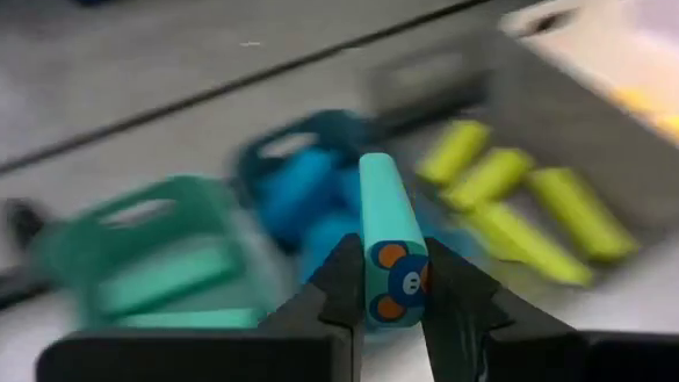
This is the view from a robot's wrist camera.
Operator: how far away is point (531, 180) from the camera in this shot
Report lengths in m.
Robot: about 0.305 metres
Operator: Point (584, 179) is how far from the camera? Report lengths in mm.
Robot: about 283 millimetres
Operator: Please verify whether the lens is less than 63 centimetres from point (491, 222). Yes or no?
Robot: yes
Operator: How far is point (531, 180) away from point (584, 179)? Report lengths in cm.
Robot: about 3.8 centimetres
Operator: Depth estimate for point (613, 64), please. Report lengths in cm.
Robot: about 35.4 centimetres
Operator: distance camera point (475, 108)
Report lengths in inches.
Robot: about 14.1 inches
